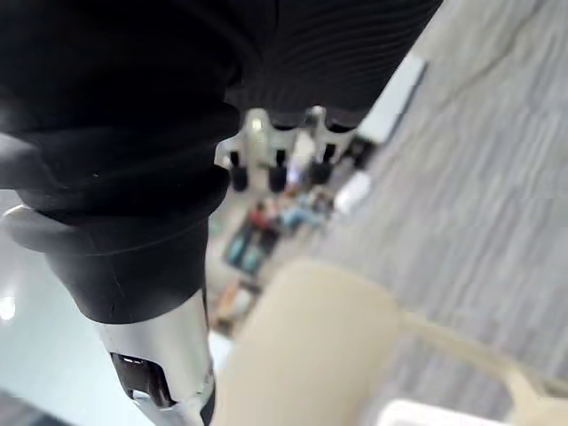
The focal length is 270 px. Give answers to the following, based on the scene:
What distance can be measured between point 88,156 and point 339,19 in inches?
2.03

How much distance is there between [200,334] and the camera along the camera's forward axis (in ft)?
0.228

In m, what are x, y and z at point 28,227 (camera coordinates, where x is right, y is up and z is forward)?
(-0.041, -0.001, 0.045)

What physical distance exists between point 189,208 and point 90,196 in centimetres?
1.6

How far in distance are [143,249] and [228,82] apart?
3.6 centimetres

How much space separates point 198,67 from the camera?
0.146 ft

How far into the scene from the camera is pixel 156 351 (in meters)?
0.063

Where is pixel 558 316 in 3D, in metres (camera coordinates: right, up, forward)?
(0.793, -0.261, 0.734)

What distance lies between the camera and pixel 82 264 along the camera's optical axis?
1.97 inches

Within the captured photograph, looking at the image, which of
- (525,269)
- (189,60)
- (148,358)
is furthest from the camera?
(525,269)

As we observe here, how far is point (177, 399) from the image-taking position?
0.070m

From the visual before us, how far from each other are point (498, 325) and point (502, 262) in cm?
23.7

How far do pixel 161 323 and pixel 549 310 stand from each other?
1.106m

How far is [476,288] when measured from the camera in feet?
3.384

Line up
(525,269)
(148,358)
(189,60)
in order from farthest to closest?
(525,269) → (148,358) → (189,60)

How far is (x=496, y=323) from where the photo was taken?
0.899 m

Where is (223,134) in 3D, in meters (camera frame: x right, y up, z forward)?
(-0.010, 0.017, 0.051)

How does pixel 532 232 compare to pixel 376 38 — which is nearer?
pixel 376 38

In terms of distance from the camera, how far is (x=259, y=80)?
0.066 meters

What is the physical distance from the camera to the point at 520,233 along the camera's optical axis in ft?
3.178

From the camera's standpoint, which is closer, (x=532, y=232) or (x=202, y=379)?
(x=202, y=379)

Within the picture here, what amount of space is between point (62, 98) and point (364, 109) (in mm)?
71

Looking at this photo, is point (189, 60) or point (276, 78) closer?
point (189, 60)
